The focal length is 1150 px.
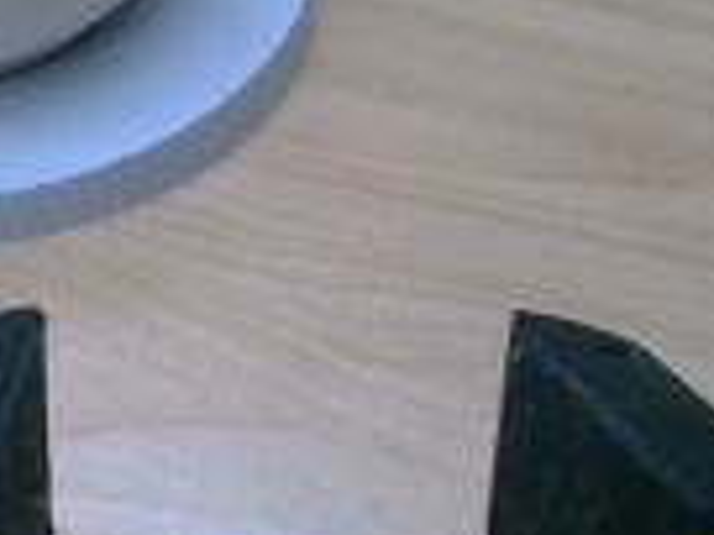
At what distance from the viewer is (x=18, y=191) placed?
25.2 cm

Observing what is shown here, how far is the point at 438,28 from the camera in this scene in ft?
1.021

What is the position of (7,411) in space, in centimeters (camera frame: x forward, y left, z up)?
(8.6, 2.7, -1.1)

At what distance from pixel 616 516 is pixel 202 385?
0.508 ft

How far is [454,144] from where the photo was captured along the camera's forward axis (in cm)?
28.1

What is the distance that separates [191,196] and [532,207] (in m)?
0.078

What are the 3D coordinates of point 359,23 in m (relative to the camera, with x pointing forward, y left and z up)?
(0.313, 0.001, 0.064)

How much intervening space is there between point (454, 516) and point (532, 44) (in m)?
0.140

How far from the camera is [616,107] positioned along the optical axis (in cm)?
28.9

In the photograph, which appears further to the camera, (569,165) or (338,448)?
(569,165)

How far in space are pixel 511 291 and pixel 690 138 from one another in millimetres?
64

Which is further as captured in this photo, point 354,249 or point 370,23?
point 370,23

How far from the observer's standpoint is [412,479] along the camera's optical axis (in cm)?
21.9

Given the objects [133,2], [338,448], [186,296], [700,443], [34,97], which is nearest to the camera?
[700,443]

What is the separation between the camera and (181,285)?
25.1 centimetres

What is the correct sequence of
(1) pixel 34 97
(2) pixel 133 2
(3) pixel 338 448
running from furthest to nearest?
(2) pixel 133 2 > (1) pixel 34 97 > (3) pixel 338 448

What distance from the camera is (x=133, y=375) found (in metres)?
0.235

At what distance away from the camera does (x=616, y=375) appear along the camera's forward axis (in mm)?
96

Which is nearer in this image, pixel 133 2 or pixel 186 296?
pixel 186 296

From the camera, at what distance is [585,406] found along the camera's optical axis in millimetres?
92

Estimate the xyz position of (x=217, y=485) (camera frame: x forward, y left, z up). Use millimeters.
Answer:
(217, 27, -42)

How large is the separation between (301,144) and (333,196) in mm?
20

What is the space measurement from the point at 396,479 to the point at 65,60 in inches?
5.44
